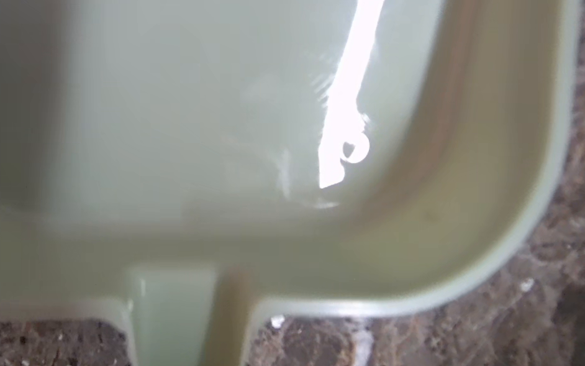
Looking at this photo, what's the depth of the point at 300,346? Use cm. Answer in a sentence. The point at 300,346 sits about 13.8 cm away.
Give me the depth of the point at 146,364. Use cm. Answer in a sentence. The point at 146,364 sits about 6.9 cm away.
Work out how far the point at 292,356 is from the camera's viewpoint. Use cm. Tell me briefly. Around 14.0 cm.
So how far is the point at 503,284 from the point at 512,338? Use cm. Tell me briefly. Roughly 1.9 cm in a straight line.
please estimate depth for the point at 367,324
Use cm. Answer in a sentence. The camera is 13.9 cm from the point at 367,324.
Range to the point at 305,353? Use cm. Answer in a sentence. The camera is 14.0 cm from the point at 305,353.
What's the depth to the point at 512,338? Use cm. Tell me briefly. Estimated at 14.9 cm.
